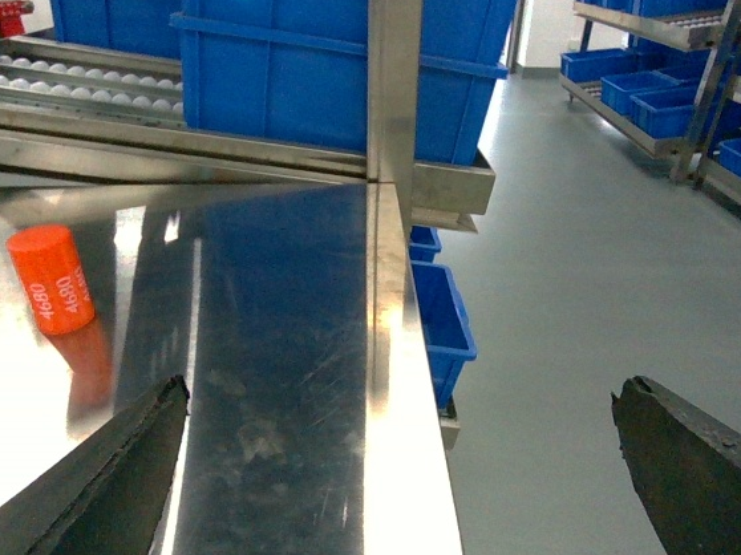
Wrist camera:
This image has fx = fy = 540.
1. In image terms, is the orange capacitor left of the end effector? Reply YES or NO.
YES.
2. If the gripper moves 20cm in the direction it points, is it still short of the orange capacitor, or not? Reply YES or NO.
YES.
